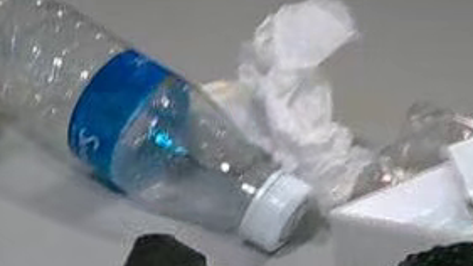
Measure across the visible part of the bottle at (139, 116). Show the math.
Actual size ~ 4.9 cm
Endpoints: (101, 178), (169, 71)
Size in pixels = sqrt((169 - 101)**2 + (178 - 71)**2) = 127 px
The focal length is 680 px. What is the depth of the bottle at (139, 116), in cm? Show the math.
Depth = focal length * actual size / size in pixels = 680 * 4.9 / 127 = 26.2 cm
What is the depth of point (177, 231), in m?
0.261
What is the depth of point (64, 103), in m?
0.264
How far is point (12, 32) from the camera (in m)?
0.272
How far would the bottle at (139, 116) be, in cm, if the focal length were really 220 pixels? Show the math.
Depth = focal length * actual size / size in pixels = 220 * 4.9 / 127 = 8.5 cm
